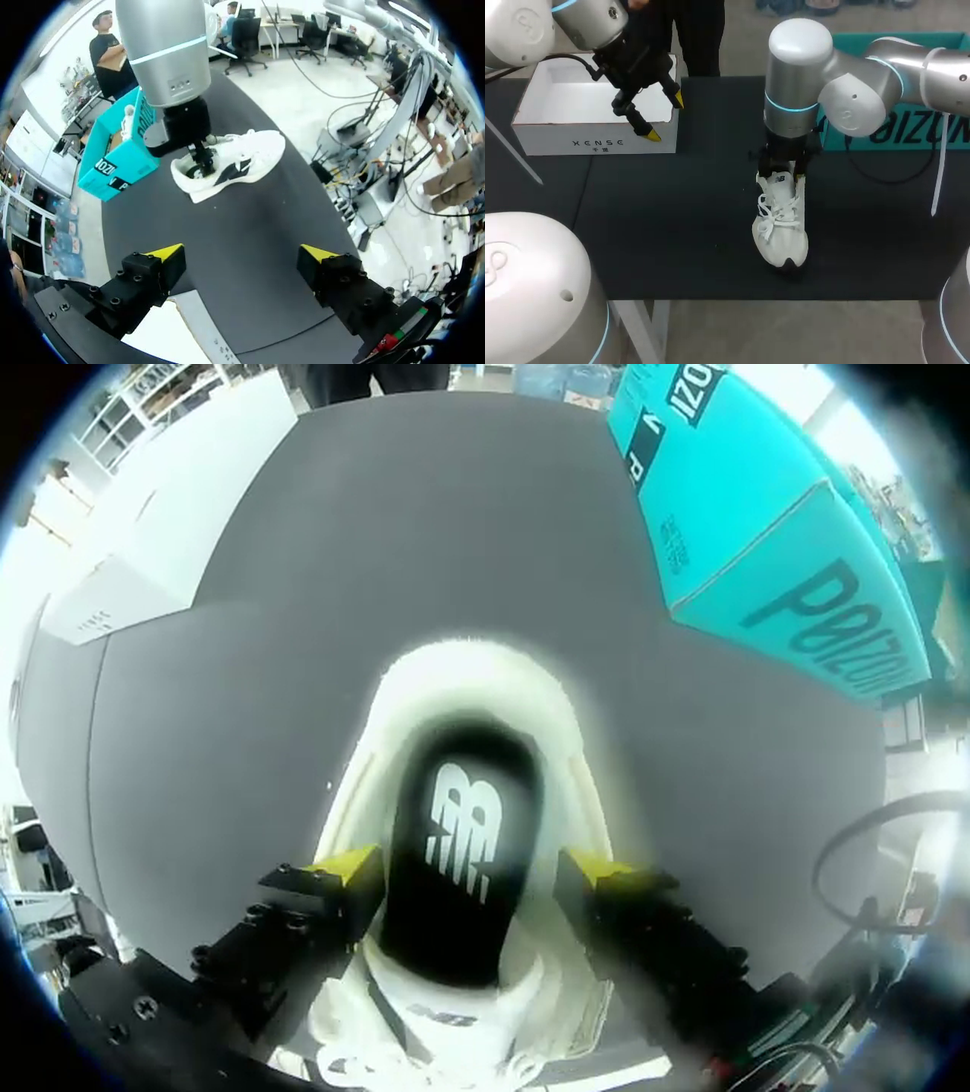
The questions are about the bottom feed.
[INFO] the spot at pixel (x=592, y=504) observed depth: 199 mm
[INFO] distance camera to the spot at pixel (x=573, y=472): 204 mm
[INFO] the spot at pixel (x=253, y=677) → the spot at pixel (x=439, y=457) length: 228 mm
